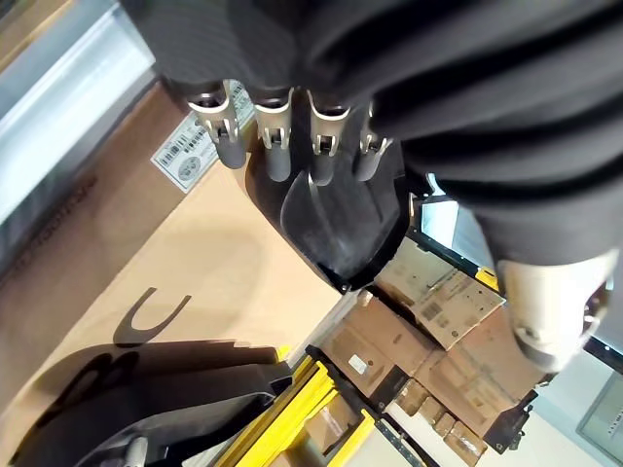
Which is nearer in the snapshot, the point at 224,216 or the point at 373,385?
the point at 224,216

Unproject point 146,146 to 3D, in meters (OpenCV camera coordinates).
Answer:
(-0.111, -0.068, 0.198)

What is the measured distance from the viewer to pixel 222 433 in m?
0.398

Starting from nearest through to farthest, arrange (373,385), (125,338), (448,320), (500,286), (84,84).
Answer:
(500,286) → (84,84) → (125,338) → (448,320) → (373,385)

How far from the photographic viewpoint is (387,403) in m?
1.557

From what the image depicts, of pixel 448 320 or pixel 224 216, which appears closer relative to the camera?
pixel 224 216

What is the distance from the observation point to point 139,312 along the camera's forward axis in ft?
0.695

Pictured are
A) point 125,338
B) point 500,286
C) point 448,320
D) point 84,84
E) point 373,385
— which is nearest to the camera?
point 500,286

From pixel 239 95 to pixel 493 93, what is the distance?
0.175 meters

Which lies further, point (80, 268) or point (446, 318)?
point (446, 318)

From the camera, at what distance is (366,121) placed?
0.353 feet

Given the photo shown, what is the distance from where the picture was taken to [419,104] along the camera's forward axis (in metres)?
0.060

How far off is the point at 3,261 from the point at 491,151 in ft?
0.914

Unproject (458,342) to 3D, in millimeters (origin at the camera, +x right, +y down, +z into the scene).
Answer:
(571, 372, 1231)

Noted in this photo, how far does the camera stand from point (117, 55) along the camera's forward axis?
0.570 feet

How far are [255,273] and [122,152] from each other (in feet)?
0.438

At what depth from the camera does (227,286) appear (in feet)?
0.843

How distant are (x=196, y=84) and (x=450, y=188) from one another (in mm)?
76

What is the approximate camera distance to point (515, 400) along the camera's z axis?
109.8 centimetres

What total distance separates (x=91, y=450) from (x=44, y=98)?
226 millimetres

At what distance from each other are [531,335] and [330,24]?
135mm

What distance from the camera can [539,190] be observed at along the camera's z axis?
6.4 centimetres

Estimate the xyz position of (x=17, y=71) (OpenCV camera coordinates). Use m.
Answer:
(-0.170, -0.102, 0.169)
